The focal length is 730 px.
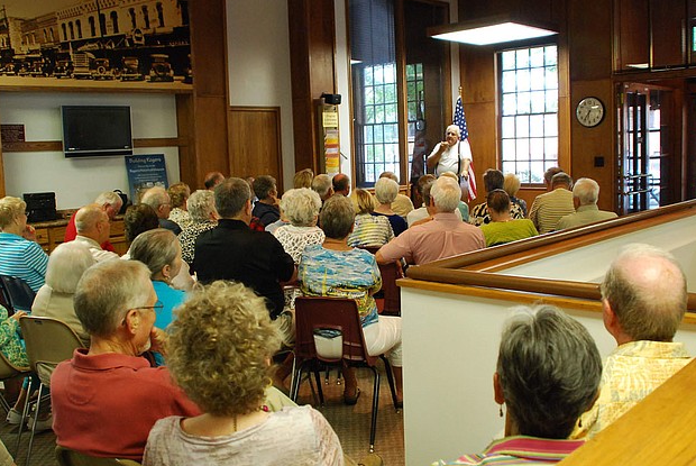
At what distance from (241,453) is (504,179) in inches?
219

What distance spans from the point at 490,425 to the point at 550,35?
360 inches

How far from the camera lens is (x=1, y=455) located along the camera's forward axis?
254cm

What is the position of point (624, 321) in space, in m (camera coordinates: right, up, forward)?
(0.74, -0.24, 1.96)

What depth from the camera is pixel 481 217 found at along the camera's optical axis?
5.71 meters

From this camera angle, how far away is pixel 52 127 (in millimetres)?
8029

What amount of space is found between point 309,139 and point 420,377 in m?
7.33

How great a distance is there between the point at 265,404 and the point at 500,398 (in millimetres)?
772

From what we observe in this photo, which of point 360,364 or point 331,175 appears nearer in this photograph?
point 360,364

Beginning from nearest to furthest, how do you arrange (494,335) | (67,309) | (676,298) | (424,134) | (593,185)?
(676,298) → (494,335) → (67,309) → (593,185) → (424,134)

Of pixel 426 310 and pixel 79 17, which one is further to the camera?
pixel 79 17

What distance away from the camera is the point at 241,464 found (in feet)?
5.36

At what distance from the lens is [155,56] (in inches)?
334

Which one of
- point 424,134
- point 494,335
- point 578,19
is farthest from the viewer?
point 424,134

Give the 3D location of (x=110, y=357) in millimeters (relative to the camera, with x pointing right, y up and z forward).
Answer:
(-691, -363, 2121)

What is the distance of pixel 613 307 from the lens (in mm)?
1991

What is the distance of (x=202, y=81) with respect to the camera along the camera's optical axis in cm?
895

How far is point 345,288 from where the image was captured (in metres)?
3.66

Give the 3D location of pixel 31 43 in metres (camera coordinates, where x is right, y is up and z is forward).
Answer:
(-3.28, 1.97, 7.54)

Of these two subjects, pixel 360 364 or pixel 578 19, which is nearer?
pixel 360 364

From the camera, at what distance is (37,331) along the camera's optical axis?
324 centimetres

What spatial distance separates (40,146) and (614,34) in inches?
278

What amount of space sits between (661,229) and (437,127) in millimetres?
7799
